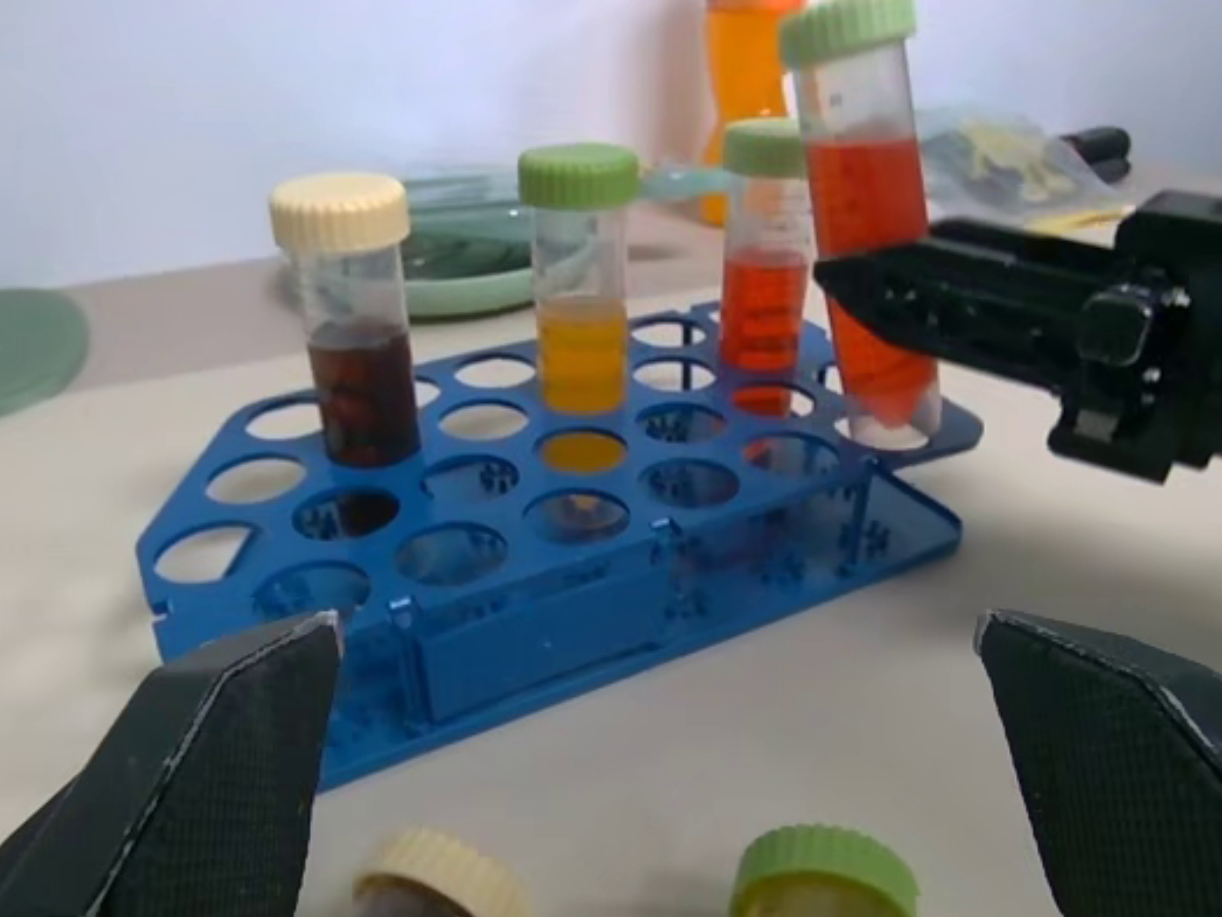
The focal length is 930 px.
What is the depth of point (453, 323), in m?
0.49
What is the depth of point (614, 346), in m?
0.28
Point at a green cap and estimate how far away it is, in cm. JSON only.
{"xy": [563, 176], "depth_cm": 25.0}
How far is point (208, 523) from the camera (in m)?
0.25
